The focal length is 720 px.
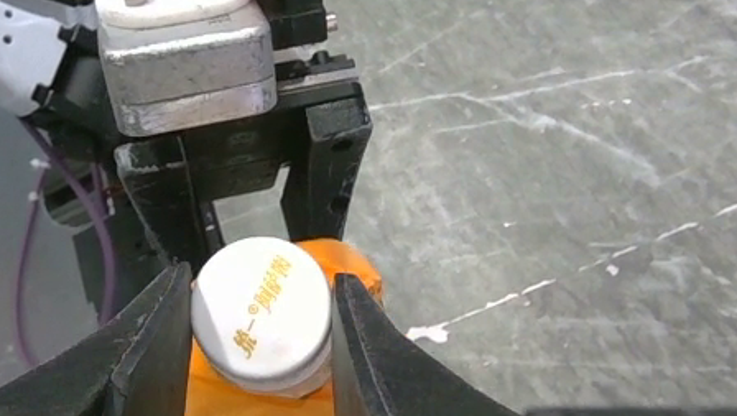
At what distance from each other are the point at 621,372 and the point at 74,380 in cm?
45.2

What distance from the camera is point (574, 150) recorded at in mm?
539

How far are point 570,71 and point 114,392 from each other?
1.727 feet

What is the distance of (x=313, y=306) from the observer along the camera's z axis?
0.474 feet

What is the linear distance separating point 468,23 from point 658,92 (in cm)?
15.5

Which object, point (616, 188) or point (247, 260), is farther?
point (616, 188)

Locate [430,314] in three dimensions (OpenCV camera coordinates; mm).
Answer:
(42, 76, 520)

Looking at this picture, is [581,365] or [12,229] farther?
[12,229]

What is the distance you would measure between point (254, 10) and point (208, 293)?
7.6 cm

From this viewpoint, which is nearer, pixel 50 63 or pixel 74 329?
pixel 50 63

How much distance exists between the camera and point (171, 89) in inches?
6.78

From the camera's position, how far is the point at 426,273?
1.741 ft

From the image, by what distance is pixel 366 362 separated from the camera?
9.6 cm

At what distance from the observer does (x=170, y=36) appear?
16.9cm

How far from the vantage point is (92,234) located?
0.597 metres

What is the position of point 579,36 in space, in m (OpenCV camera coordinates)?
(0.161, -0.132, 0.570)

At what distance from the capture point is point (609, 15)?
1.870 feet

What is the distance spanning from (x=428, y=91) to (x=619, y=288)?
0.678 ft

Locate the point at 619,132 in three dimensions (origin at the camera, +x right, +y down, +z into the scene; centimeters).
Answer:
(17.9, -5.5, 53.7)

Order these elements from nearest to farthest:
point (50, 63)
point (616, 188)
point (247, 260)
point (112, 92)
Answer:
point (247, 260)
point (112, 92)
point (50, 63)
point (616, 188)

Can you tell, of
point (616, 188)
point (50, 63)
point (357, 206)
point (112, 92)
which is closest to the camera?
point (112, 92)

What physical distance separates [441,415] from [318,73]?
0.595 feet

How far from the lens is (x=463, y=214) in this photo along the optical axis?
0.540 m
